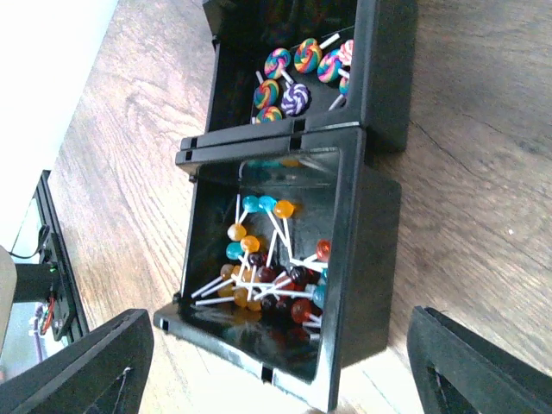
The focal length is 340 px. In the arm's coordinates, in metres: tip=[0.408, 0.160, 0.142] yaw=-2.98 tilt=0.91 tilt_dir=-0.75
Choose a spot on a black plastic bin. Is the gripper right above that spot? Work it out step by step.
Black plastic bin: pixel (349, 203)
Going straight down, the gripper lands at: (419, 308)
Error right in the image ~ -0.001 m
Error up in the image ~ 0.046 m
Image right, in the arm's axes = (cos(yaw), sin(yaw)) = (cos(-2.98), sin(-2.98)) = (-0.987, -0.161)
Image up, in the arm's axes = (-sin(yaw), cos(yaw)) = (0.161, -0.987)
Move = error right * image right + error up * image up = -0.001 * (-0.987, -0.161) + 0.046 * (0.161, -0.987) = (0.008, -0.045) m
Goal = tip + move = (0.408, 0.160) + (0.008, -0.045) = (0.416, 0.115) m
Length of the move = sqrt(0.008**2 + (-0.045)**2) = 0.046 m
Lined up (within 0.02 m)? 0.046 >= 0.02, so no
